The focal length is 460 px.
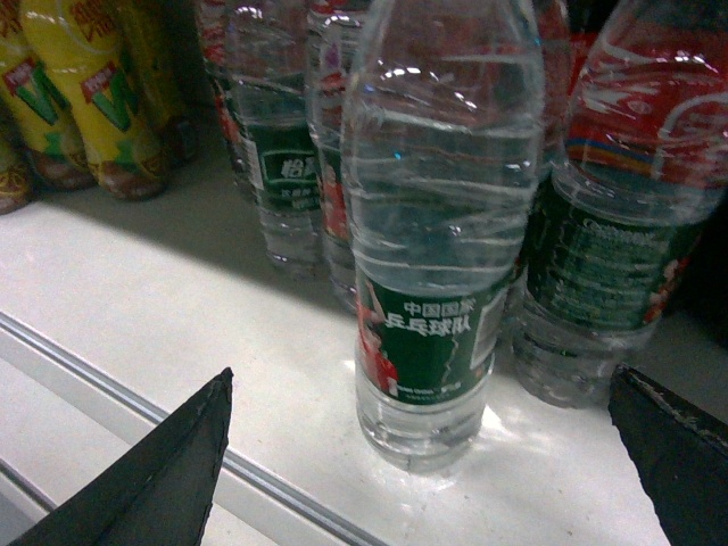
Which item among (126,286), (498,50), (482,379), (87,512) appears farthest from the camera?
(126,286)

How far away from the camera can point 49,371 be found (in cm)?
29.1

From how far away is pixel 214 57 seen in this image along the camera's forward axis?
1.093 feet

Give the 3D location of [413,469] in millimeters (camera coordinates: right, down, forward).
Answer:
(19, 88, 214)

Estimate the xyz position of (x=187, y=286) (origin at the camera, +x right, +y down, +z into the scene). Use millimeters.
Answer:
(-135, 2, 333)

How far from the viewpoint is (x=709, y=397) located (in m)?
0.241

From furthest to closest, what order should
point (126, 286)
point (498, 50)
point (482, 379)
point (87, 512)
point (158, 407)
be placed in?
point (126, 286) > point (158, 407) > point (482, 379) > point (498, 50) > point (87, 512)

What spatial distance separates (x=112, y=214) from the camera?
414mm

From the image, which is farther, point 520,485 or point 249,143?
point 249,143

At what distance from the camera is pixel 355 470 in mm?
218

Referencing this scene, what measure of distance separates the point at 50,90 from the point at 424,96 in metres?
0.419

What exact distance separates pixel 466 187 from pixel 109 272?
0.319m

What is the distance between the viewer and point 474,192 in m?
0.125

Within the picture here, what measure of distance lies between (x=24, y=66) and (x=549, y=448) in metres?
0.478

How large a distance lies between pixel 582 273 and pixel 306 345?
16.5 centimetres

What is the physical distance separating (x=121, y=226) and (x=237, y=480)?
27.4 centimetres

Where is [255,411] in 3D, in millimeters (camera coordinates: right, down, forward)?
(-63, 69, 246)

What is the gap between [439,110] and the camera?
117mm

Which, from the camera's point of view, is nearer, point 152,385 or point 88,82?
point 152,385

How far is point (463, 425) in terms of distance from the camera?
0.635ft

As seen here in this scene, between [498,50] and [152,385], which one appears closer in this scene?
[498,50]

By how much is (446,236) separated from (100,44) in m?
0.354

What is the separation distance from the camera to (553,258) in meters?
0.196
